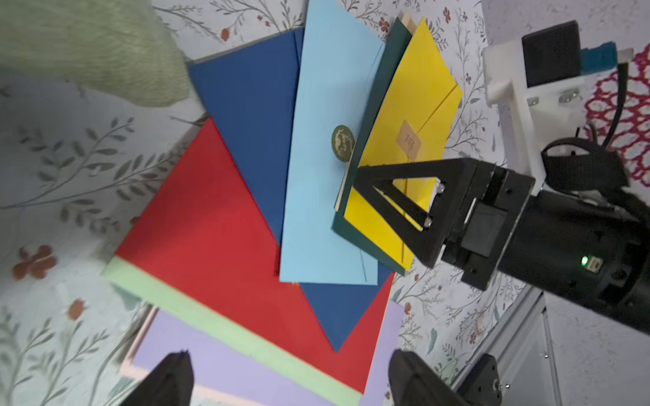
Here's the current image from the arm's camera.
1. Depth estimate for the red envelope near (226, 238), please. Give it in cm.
18.2
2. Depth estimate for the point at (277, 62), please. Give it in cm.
20.9
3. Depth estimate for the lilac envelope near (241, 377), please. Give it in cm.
18.7
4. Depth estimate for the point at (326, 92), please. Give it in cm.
23.6
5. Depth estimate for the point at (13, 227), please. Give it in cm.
12.1
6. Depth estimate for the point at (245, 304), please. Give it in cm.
18.9
